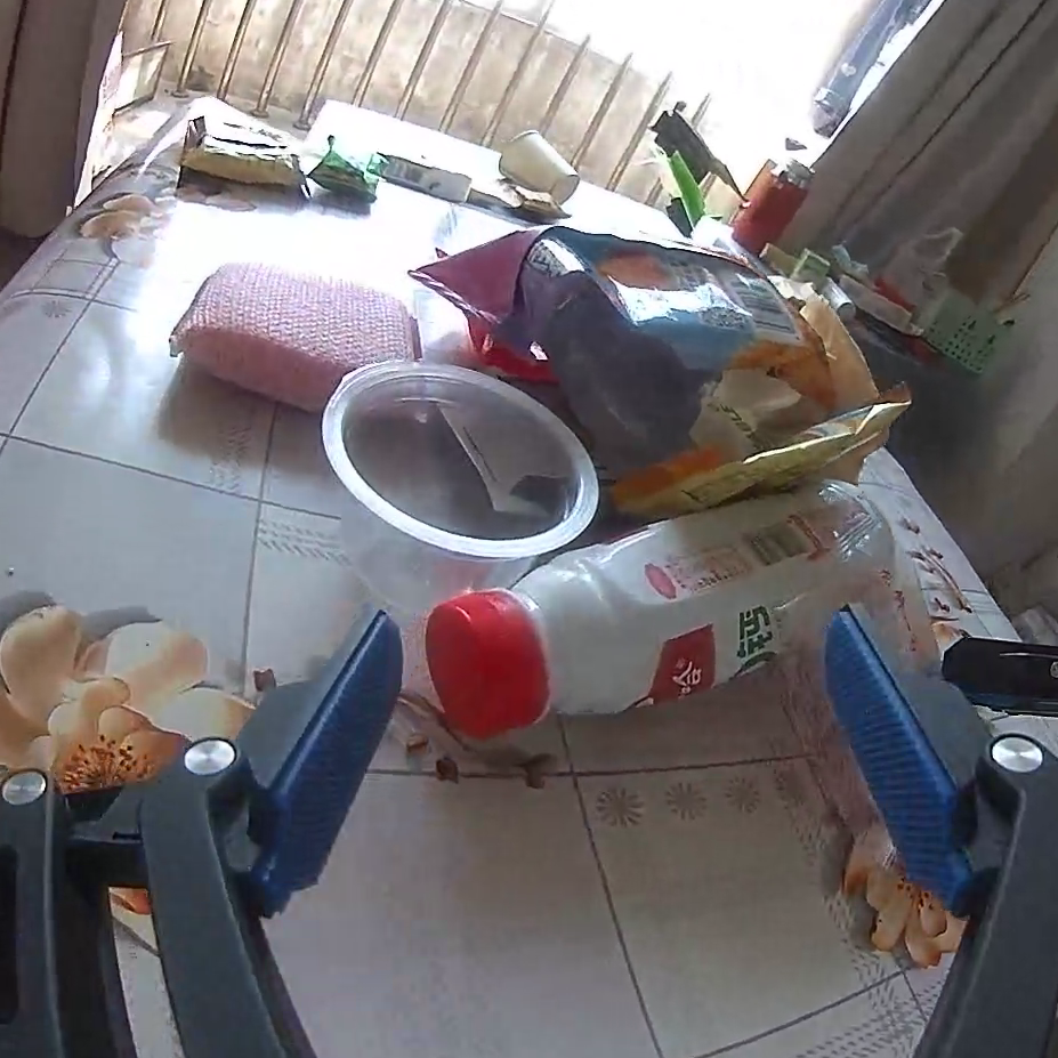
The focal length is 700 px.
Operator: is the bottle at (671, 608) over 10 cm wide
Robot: no
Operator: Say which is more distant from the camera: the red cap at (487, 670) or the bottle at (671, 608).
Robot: I think the bottle.
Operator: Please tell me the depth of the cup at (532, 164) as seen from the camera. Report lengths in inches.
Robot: About 30.6 in.
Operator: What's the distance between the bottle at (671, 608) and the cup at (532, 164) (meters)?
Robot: Around 0.700 m, point to point.
